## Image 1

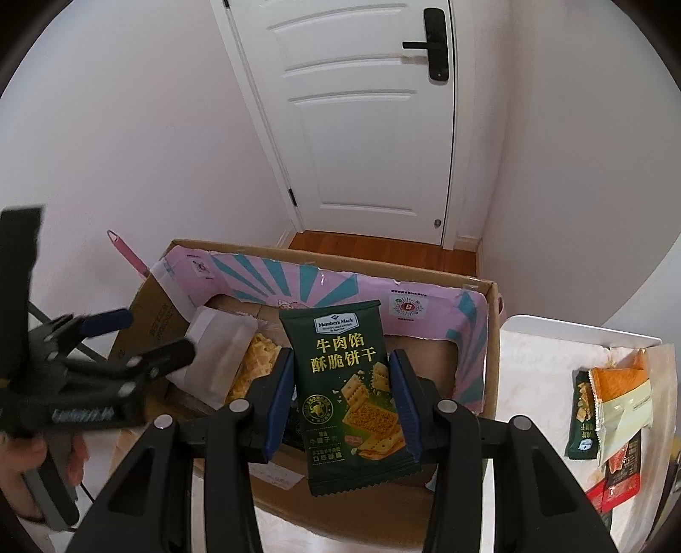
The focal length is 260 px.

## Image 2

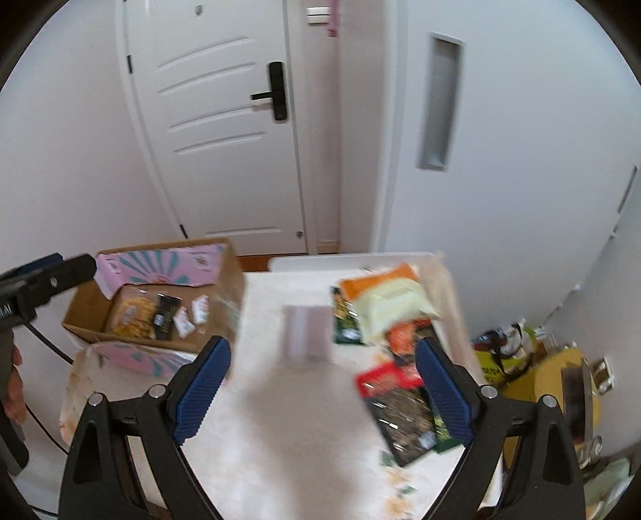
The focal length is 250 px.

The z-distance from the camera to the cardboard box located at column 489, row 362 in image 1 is 130 millimeters.
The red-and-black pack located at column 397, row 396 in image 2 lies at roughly 269 millimeters from the camera.
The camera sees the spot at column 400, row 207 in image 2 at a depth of 360 millimeters.
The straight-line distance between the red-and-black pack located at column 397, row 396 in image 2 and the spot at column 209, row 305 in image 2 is 251 millimeters.
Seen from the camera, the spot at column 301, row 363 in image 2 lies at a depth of 290 millimeters.
